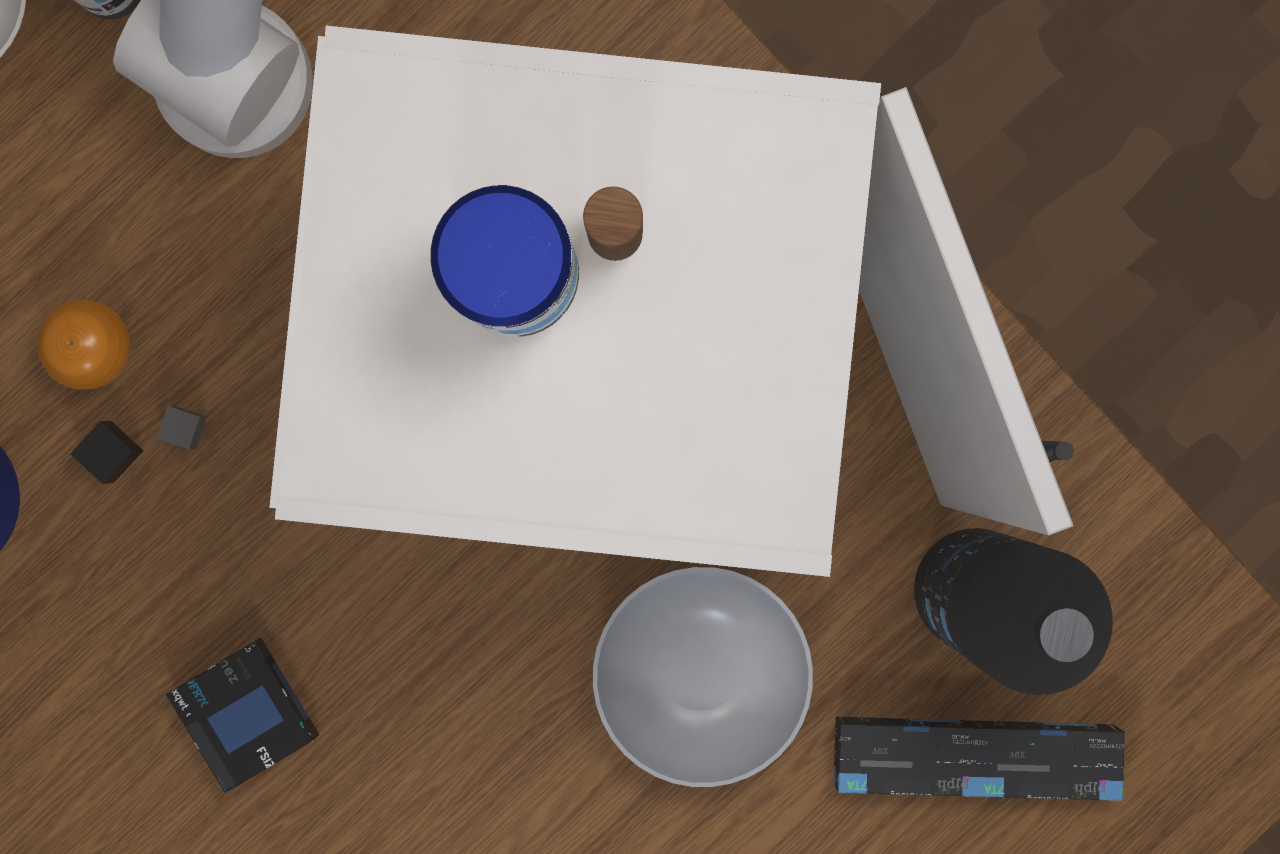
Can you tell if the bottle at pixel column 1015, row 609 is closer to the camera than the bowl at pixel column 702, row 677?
yep
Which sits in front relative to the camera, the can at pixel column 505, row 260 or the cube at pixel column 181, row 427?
can
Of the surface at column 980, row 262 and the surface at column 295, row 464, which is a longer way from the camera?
surface at column 980, row 262
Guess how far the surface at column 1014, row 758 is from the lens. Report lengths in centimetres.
142
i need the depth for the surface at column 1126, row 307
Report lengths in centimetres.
224
